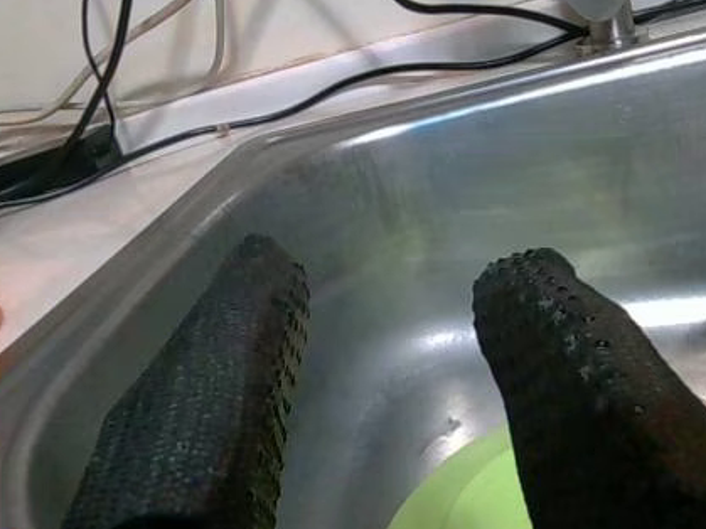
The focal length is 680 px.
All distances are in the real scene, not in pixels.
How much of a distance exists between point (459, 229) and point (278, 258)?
1.200 feet

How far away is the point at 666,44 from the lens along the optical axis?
0.404 meters

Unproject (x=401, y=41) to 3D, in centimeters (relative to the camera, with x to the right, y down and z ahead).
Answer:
(3.9, -17.6, 52.3)

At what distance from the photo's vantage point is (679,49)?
1.304 feet

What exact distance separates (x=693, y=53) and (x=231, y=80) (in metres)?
0.354

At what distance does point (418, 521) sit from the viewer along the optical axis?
1.173ft

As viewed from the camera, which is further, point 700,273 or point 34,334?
point 700,273

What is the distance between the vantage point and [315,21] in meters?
0.533

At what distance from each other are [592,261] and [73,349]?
12.95 inches

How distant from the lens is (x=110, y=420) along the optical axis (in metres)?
0.068

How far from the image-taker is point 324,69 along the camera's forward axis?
54.1 cm

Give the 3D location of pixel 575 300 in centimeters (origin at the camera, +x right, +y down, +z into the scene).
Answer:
(2.8, 0.4, 8.4)

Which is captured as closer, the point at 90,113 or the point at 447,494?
the point at 447,494

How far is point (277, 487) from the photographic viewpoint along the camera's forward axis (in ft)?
0.250

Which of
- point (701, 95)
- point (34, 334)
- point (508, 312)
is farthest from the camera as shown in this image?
point (701, 95)

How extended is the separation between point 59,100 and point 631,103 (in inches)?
17.83

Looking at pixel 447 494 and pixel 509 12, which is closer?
pixel 447 494

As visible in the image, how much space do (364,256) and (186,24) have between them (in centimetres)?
26.0

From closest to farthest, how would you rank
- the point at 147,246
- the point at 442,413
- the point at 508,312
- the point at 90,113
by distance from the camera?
1. the point at 508,312
2. the point at 147,246
3. the point at 442,413
4. the point at 90,113

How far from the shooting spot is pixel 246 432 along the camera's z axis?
0.215 ft

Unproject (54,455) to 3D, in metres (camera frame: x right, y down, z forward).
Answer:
(-0.098, 0.062, 0.225)

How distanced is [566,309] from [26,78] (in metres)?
0.632

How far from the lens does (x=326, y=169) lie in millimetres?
436
